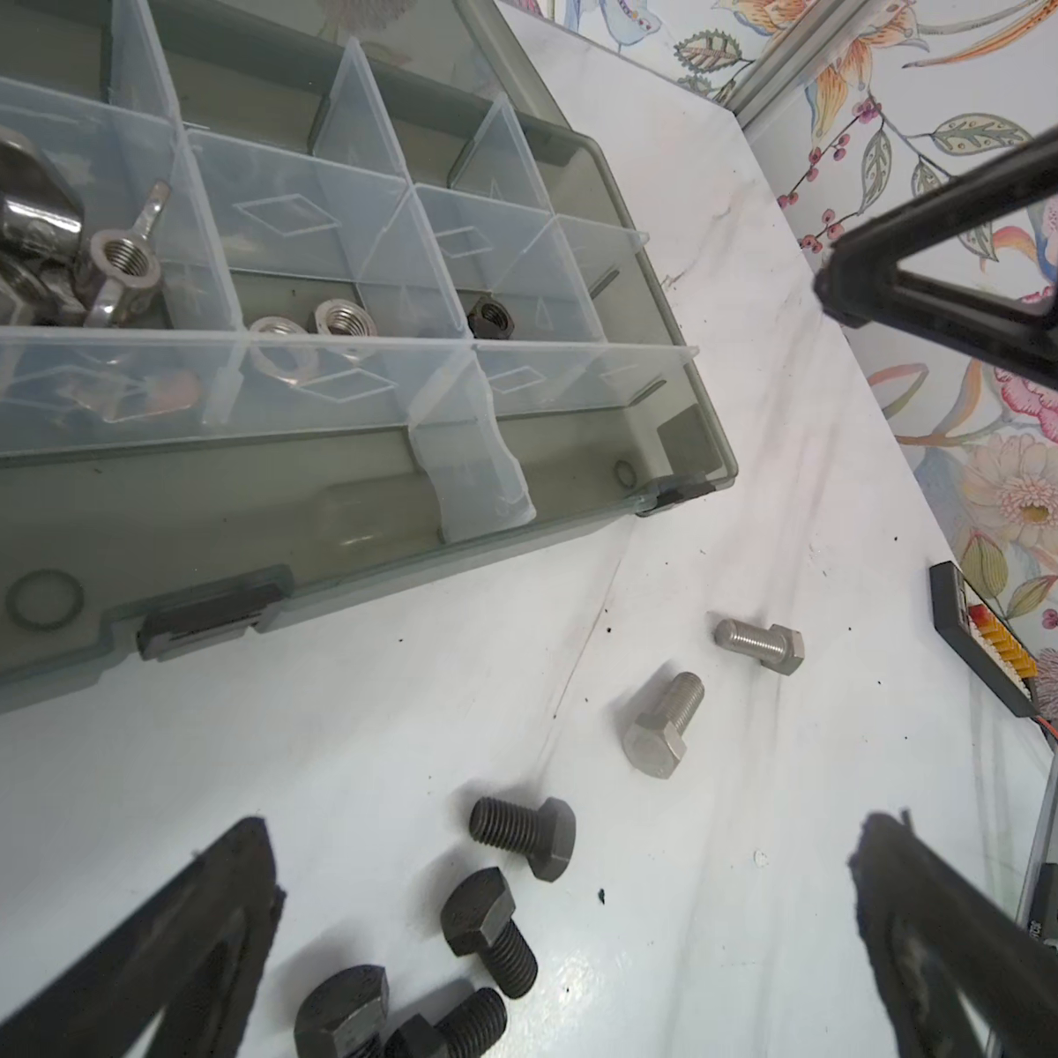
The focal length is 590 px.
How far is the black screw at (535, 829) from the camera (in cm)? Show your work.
Real span ~ 3.5 cm
Edge pixels: (483, 798), (571, 852)
Apparent span = sqrt((571 - 483)**2 + (852 - 798)**2) = 103 px
Depth = focal length * real span / apparent span = 590 * 3.5 / 103 = 20.0 cm
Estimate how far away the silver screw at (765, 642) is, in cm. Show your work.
Real span ~ 5.2 cm
Edge pixels: (719, 621), (803, 659)
Apparent span = sqrt((803 - 719)**2 + (659 - 621)**2) = 92 px
Depth = focal length * real span / apparent span = 590 * 5.2 / 92 = 33.3 cm
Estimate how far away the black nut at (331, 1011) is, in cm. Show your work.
Real span ~ 2.3 cm
Edge pixels: (297, 1011), (386, 1011)
Apparent span = 386 - 297 = 89 px
Depth = focal length * real span / apparent span = 590 * 2.3 / 89 = 15.2 cm
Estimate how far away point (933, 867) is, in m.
0.079
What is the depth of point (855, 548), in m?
0.466
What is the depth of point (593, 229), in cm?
28.8
